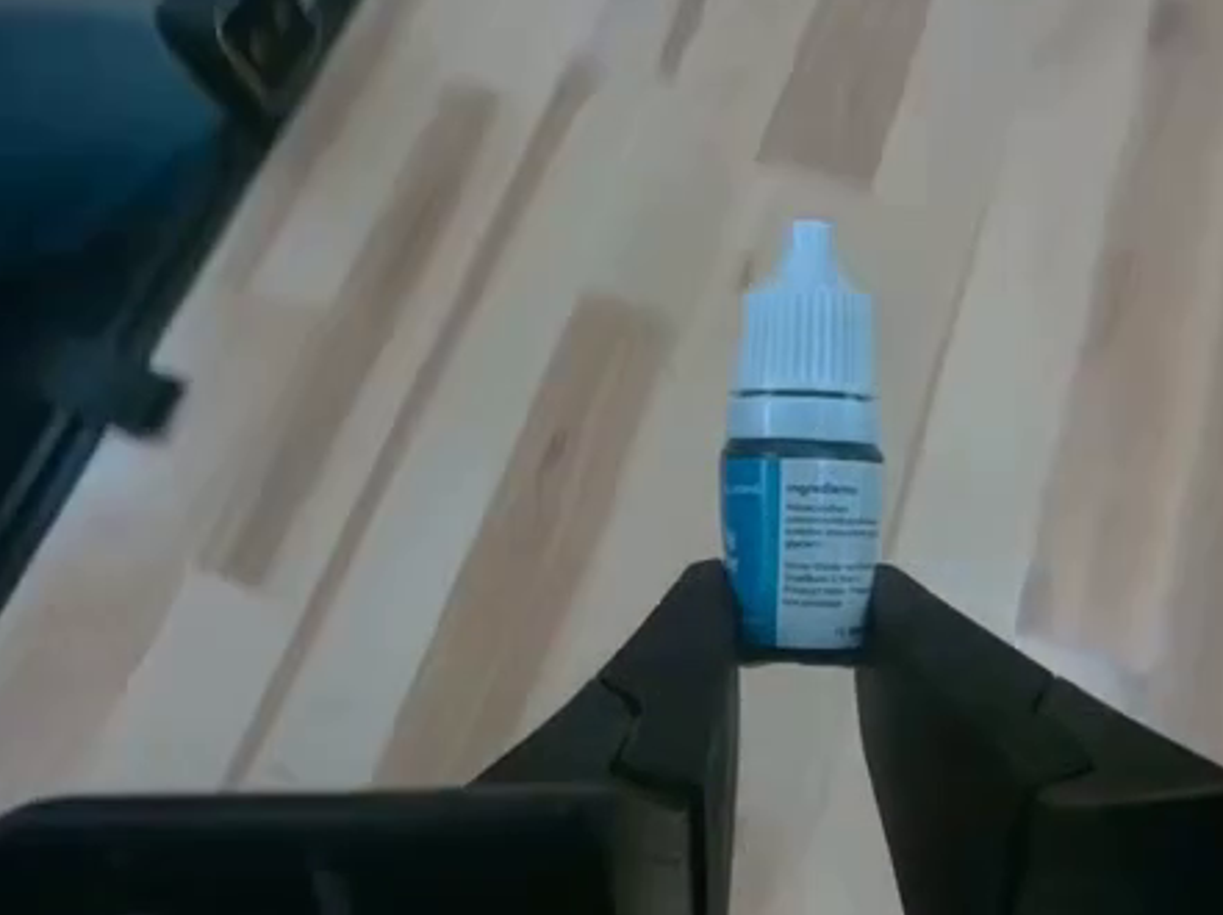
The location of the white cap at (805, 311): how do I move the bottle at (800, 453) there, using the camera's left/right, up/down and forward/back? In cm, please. 0.1 right, then 1.6 up, then 0.4 forward
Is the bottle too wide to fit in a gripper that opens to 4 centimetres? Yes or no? No.
